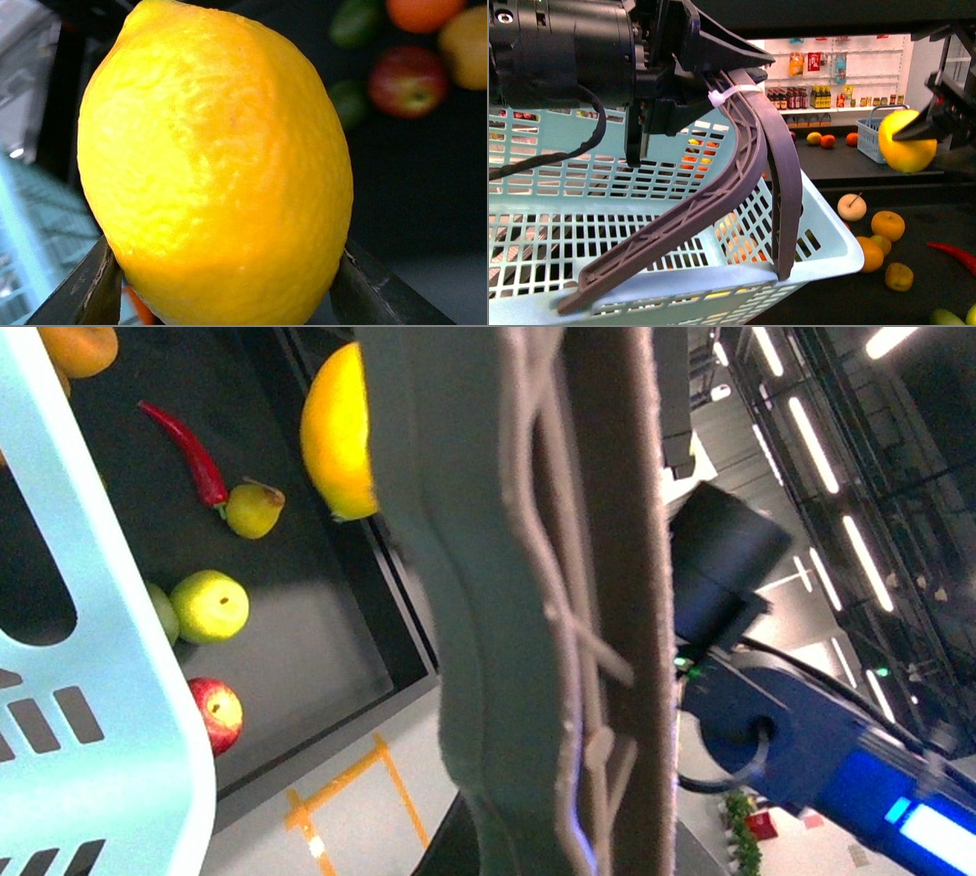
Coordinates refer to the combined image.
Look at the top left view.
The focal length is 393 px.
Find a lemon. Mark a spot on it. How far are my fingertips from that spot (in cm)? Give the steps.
Where the fingertips would meet: pixel (221, 245), depth ≈ 10.0 cm
Lemon: pixel (216, 173), depth ≈ 6.8 cm
Forward = object depth - fingertip depth = 6.8 - 10.0 = -3.2 cm
Right of the fingertips ≈ -0.3 cm
Down from the fingertips ≈ -2.0 cm
Total distance = √(forward² + right² + down²) = √((-3.2)² + (-0.3)² + (-2.0)²) = 3.8 cm
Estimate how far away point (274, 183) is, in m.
0.07
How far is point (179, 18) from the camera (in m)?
0.08
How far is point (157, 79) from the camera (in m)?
0.07
